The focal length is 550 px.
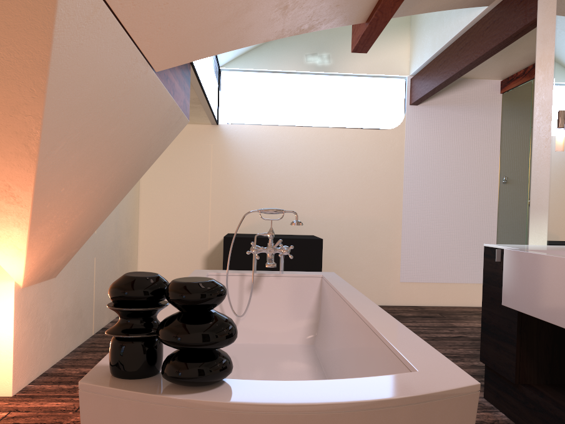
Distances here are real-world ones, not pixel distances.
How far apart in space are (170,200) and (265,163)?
1081 mm

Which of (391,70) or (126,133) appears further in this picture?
(391,70)

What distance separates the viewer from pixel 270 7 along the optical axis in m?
2.25

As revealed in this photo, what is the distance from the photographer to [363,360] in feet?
5.84

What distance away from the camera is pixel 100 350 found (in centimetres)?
386

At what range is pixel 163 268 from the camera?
590 centimetres

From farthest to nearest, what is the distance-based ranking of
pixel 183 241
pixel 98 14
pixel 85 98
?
1. pixel 183 241
2. pixel 85 98
3. pixel 98 14

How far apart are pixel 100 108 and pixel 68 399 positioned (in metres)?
1.63

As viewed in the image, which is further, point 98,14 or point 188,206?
point 188,206

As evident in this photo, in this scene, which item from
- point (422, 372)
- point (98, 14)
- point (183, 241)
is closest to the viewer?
point (422, 372)

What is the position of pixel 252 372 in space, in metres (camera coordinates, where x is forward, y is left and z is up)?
(2.41, 0.13, -0.70)

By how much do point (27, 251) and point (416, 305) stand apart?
4.45 m

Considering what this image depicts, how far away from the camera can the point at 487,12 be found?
13.6 feet

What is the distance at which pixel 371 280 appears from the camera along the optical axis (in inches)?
237

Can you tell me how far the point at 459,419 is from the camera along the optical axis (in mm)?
1110

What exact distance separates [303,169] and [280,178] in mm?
269

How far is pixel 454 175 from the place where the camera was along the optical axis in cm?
605

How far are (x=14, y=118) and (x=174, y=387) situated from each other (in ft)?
3.61

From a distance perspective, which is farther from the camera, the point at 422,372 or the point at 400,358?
the point at 400,358

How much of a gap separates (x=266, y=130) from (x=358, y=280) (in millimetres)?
1903

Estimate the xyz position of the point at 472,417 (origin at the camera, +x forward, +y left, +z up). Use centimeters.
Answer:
(113, -39, -43)

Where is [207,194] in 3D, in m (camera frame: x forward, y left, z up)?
(5.91, 0.80, 0.19)

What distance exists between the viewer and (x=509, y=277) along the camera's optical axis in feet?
8.27
